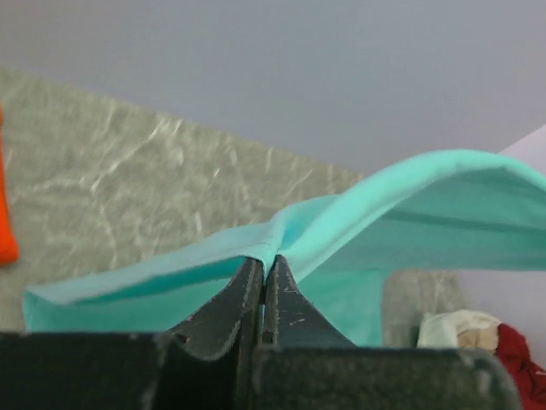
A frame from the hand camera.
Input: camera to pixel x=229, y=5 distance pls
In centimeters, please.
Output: 52.2 cm
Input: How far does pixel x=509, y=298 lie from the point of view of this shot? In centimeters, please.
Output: 85.8 cm
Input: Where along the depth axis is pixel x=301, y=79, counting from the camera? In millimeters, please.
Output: 649 mm
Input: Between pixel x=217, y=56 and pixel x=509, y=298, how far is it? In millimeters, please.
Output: 756 mm
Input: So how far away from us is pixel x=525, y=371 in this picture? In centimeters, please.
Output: 73.5 cm
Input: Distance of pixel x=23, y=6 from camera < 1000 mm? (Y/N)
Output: Y
